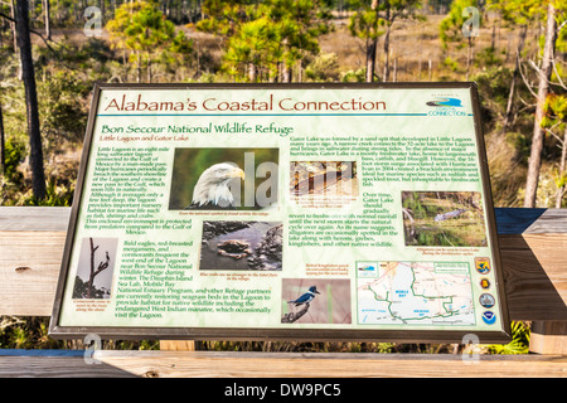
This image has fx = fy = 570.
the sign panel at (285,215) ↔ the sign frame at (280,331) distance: 26 centimetres.
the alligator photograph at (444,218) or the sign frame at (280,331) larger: The sign frame.
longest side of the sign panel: 97 centimetres.
